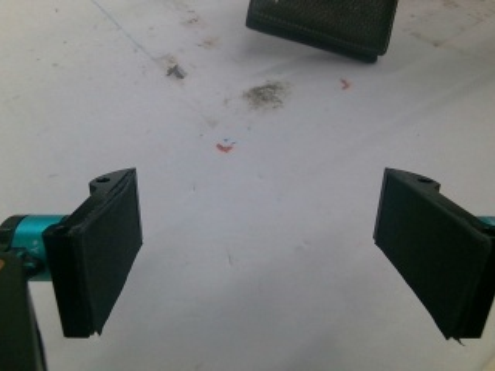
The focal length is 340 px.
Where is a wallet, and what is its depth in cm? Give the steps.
Position in the image: (344, 27)
Edge pixels: (260, 30), (390, 30)
Apparent span = 390 - 260 = 130 px
Real span ≈ 9.4 cm
Depth = focal length · real span / apparent span = 340 · 9.4 / 130 = 24.6 cm
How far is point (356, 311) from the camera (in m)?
0.132
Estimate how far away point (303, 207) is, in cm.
16.2
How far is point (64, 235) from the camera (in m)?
0.066
